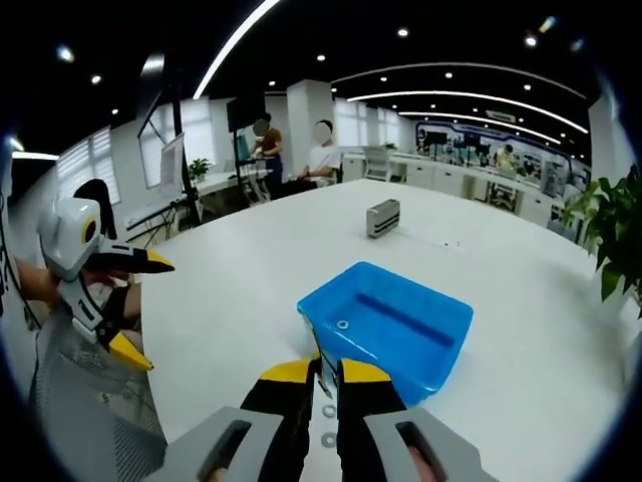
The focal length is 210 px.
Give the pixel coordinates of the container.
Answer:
(441, 367)

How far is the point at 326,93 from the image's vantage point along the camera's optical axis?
2.94m

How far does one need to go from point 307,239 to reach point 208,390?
378 mm

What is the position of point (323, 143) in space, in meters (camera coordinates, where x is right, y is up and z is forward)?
(-0.004, 1.185, 2.037)

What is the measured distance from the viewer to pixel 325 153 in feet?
6.71

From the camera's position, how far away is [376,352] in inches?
8.63

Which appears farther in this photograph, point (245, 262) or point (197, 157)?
point (197, 157)

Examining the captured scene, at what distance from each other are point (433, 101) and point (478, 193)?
274.2cm

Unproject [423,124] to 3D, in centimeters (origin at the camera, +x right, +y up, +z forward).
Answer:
(277.4, 362.6, 460.0)

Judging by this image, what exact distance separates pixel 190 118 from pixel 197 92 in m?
0.55

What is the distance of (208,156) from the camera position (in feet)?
11.01

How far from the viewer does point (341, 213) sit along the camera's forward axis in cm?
63.8

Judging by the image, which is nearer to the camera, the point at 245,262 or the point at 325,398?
the point at 325,398

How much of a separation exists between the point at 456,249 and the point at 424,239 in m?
0.08

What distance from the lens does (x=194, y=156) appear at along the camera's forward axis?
3178 millimetres

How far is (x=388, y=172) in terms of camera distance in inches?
96.75

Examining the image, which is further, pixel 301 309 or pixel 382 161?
pixel 382 161

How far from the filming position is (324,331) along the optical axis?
0.676ft

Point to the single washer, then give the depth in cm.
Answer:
[343,324], 26.0 cm
